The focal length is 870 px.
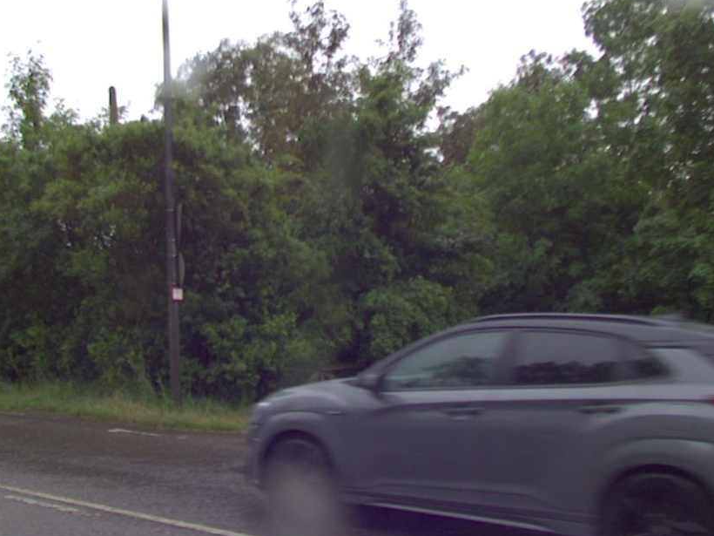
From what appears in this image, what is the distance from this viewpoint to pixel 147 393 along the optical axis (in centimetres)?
1433

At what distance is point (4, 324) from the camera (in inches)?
751

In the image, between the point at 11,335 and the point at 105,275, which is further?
the point at 11,335

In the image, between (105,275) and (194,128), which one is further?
(105,275)

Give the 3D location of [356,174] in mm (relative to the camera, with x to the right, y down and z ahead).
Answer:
(-45, -1955, 19103)

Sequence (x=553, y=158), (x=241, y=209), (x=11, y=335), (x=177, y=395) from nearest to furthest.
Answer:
(x=177, y=395)
(x=241, y=209)
(x=11, y=335)
(x=553, y=158)

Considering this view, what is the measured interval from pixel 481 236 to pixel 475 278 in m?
0.99

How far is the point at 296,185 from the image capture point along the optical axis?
1997cm

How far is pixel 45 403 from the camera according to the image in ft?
47.9

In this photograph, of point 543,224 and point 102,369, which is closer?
point 102,369

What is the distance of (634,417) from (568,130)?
2152 cm

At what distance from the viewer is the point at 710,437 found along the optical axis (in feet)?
16.1

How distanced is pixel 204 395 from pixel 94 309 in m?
2.82

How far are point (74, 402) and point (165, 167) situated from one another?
13.5 feet

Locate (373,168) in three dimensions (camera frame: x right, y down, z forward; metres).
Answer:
(0.30, -1.97, 18.07)

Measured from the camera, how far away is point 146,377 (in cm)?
1448

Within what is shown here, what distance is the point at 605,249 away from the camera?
25298 mm

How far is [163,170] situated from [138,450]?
4683 mm

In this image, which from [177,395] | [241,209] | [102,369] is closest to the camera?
[177,395]

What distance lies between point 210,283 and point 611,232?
1365cm

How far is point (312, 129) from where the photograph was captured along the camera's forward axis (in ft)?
67.4

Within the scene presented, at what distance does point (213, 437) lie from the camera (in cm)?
1110

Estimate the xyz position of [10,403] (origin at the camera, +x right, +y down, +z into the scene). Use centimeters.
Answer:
(-626, 235, 1501)
